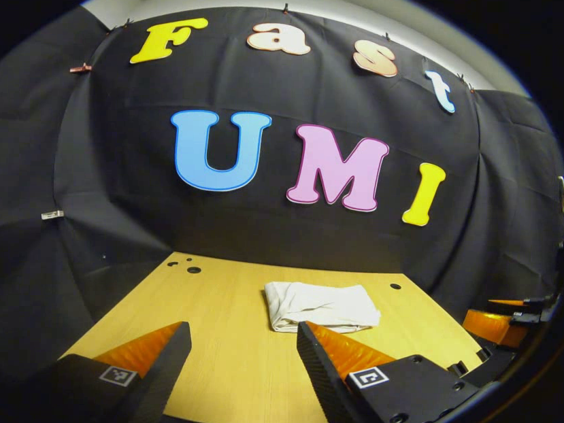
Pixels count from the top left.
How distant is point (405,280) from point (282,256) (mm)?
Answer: 631mm
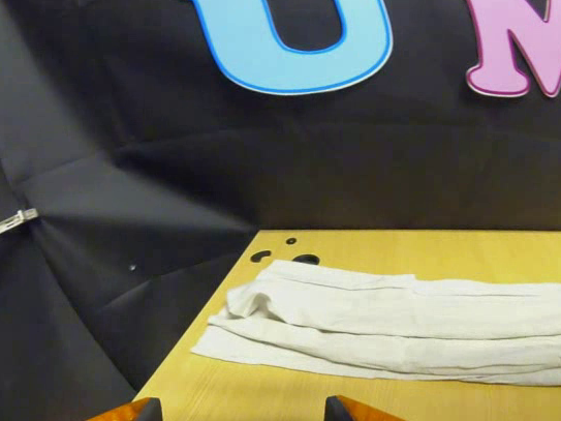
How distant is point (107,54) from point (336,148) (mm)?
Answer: 474mm
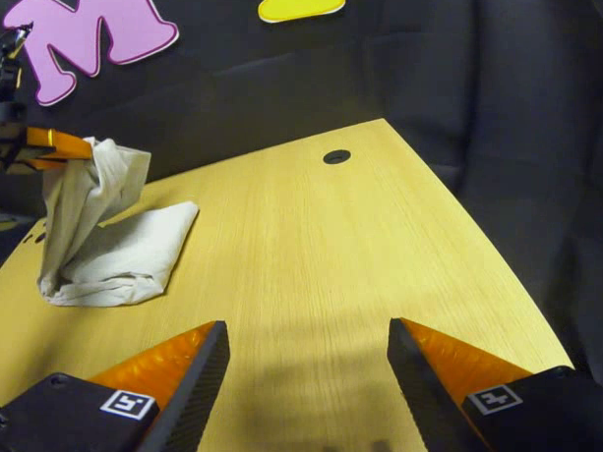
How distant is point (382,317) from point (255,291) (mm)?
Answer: 160mm
